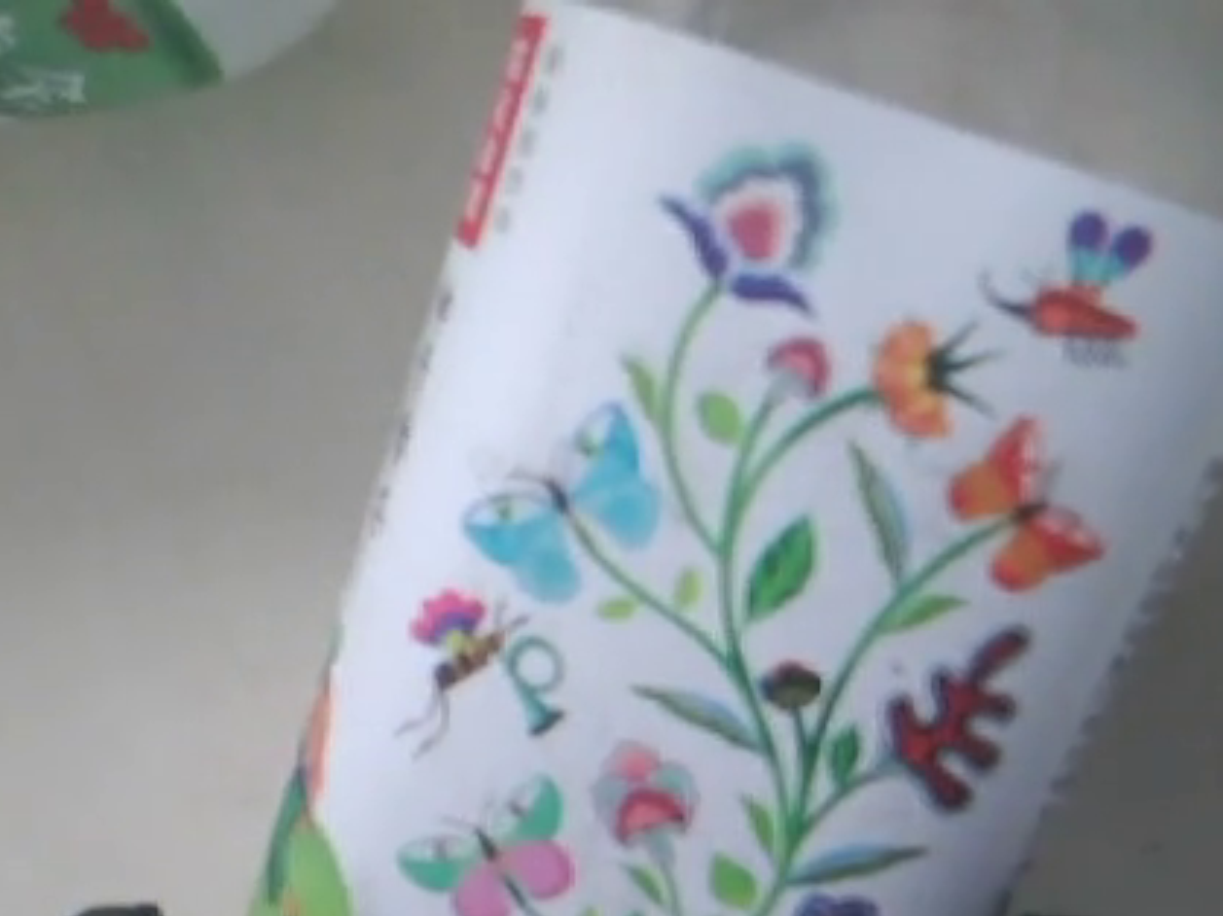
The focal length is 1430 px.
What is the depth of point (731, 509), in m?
0.098
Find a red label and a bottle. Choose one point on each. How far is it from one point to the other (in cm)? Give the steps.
Red label: at (518, 74), depth ≈ 10.4 cm
Bottle: at (868, 322), depth ≈ 9.3 cm
Difference across the image ≈ 3.1 cm
Depth difference = 10.4 − 9.3 = 1.1 cm
Total distance = √(difference across the image² + depth difference²) = √(3.1² + 1.1²) = 3.3 cm
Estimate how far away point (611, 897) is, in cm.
10.6
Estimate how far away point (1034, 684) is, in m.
0.100
